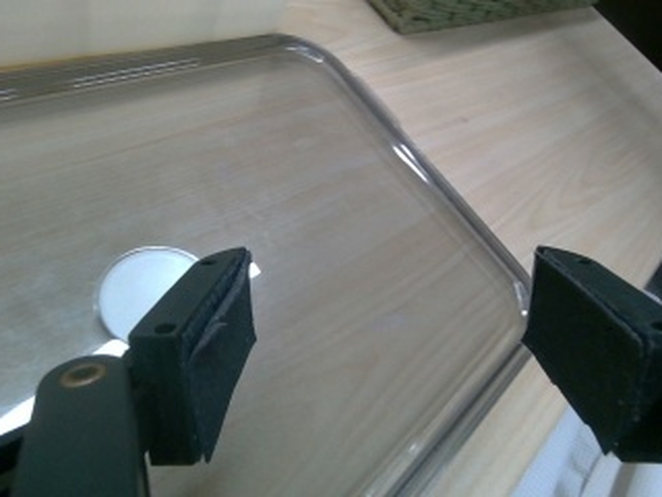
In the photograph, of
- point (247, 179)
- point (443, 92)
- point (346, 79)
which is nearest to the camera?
point (247, 179)

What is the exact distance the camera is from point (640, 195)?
0.330m

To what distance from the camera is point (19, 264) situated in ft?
0.463

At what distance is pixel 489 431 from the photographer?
0.570 ft

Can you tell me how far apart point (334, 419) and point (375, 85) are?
193 millimetres

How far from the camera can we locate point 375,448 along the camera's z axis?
0.501ft

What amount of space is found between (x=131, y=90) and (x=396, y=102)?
0.476ft

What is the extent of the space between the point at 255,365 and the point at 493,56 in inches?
12.31

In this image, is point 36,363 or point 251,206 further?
point 251,206

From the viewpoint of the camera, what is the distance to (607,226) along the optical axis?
289mm

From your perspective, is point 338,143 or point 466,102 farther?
point 466,102

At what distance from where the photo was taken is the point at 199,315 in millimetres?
73

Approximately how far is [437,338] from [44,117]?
0.571 ft

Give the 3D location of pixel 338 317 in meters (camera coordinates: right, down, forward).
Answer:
(0.003, 0.027, 0.174)

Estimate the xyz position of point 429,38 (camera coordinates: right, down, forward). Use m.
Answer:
(0.071, -0.152, 0.321)

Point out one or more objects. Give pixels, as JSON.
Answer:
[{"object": "bare clear tray", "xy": [447, 195]}]

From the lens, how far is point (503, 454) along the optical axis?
0.171m

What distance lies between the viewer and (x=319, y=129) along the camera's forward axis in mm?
223
